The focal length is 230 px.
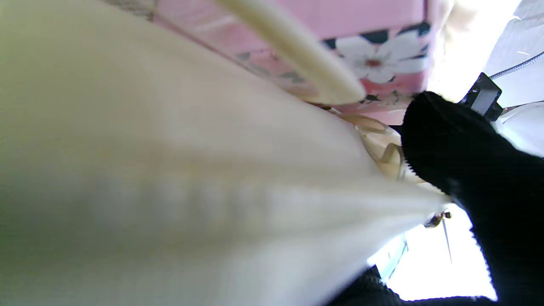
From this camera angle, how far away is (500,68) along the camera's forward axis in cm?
37.6

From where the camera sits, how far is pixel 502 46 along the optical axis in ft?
0.990
